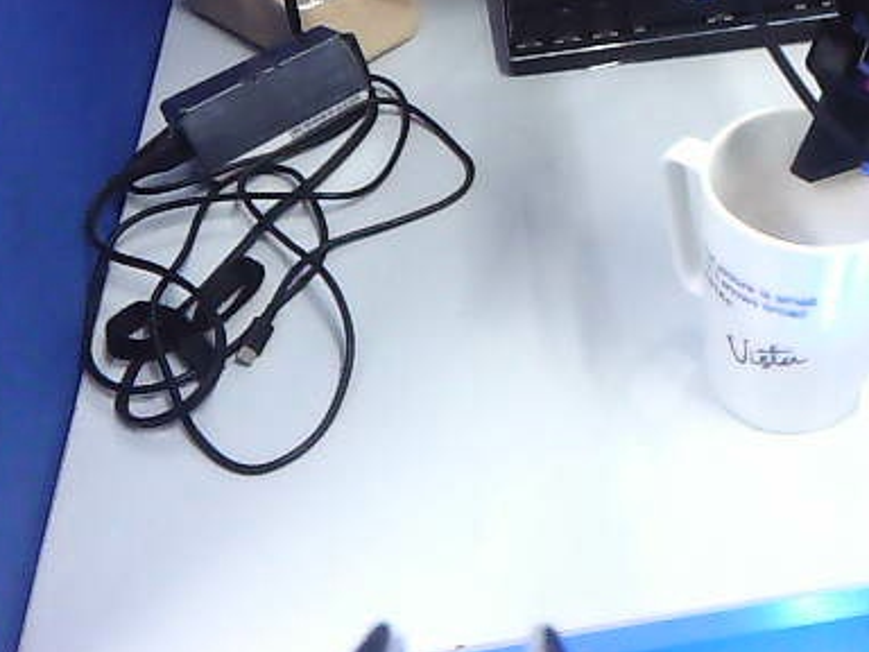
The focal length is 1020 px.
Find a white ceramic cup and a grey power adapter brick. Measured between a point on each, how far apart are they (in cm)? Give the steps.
White ceramic cup: pixel (795, 263), depth ≈ 36.1 cm
Grey power adapter brick: pixel (306, 87), depth ≈ 59.6 cm
Offset in the image plane ≈ 24.9 cm
Depth offset = 59.6 - 36.1 = 23.5 cm
Total distance = √(offset in the image plane² + depth offset²) = √(24.9² + 23.5²) = 34.2 cm
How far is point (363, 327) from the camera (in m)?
0.510
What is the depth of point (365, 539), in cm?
42.9
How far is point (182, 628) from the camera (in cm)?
40.7
